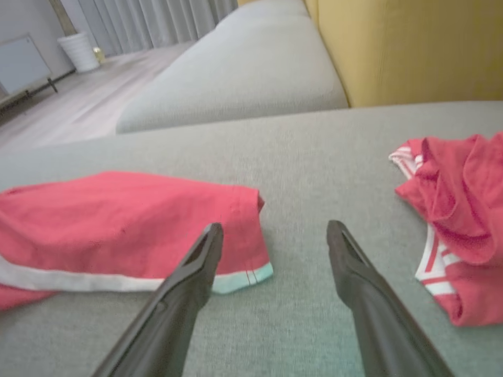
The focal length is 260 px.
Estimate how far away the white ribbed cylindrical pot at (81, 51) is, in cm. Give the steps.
Actual size ≈ 28.8 cm
Endpoints: (68, 57), (93, 46)
Size in pixels = √((93 - 68)² + (57 - 46)²) = 27 px
Distance = focal length · actual size / size in pixels = 260 · 28.8 / 27 = 277.3 cm
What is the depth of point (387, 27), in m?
0.408
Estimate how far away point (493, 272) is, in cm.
15.1
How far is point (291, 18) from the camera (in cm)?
116.3
